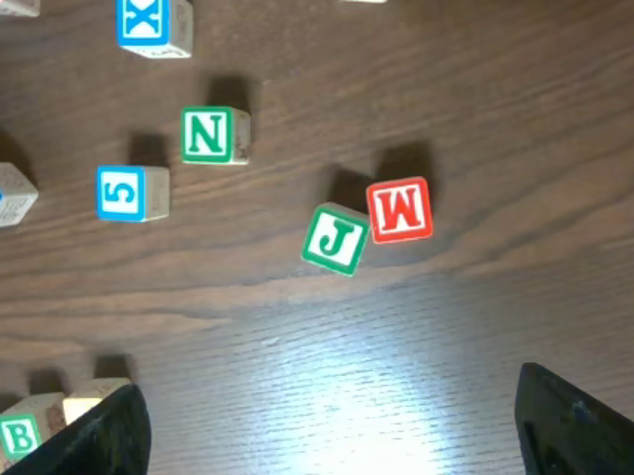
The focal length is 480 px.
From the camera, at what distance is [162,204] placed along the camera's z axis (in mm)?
291

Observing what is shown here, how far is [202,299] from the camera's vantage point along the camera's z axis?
30.5cm

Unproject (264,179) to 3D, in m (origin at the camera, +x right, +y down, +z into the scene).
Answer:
(-0.031, -0.034, 0.286)

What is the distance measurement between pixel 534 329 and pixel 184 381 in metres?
0.219

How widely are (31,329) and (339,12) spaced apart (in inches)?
11.46

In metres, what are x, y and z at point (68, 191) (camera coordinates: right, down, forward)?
(-0.161, -0.030, 0.312)

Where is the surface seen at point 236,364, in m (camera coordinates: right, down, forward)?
(-0.052, 0.081, 0.307)

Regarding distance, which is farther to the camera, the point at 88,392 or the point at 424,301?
the point at 88,392

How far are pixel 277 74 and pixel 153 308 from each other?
16.7 cm

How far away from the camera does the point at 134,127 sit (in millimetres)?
297

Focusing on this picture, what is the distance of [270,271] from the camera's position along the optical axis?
294mm

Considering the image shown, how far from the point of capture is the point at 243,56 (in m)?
0.278

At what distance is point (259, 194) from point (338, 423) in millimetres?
151

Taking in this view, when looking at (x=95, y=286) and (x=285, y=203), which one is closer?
(x=285, y=203)

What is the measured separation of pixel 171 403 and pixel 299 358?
9.7 centimetres

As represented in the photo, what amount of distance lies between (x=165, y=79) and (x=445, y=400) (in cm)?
25.5

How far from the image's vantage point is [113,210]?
0.898 feet

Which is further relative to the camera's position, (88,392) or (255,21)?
(88,392)

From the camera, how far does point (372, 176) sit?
27.4 cm

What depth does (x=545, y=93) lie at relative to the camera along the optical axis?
9.87 inches

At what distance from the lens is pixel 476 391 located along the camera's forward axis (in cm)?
28.0
